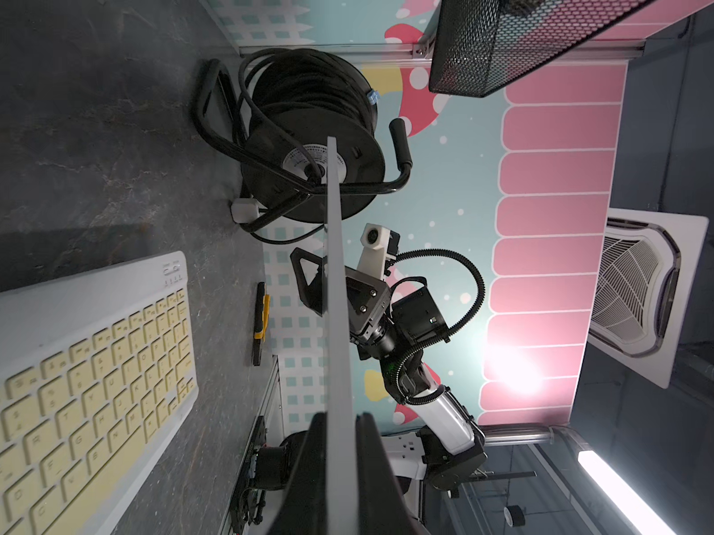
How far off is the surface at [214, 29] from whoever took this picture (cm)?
About 46.0cm.
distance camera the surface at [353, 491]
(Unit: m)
About 0.066m.
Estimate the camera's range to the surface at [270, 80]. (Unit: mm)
About 457mm.
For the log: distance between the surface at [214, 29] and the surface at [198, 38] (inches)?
About 3.3in.
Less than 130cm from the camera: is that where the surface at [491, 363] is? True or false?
True.
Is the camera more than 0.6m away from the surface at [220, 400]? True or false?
False.
